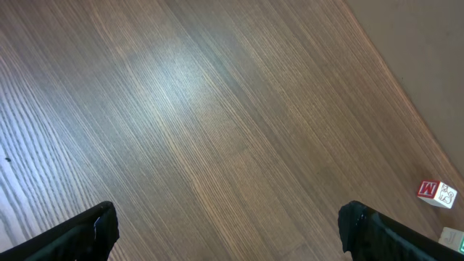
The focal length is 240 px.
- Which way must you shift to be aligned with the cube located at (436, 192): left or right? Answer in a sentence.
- In this image, the cube located at (436, 192) sits on the gripper's right.
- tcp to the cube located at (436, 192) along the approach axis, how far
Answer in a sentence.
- Looking down the gripper's axis, the fingertips are behind the cube located at (436, 192) by 8.0 inches.
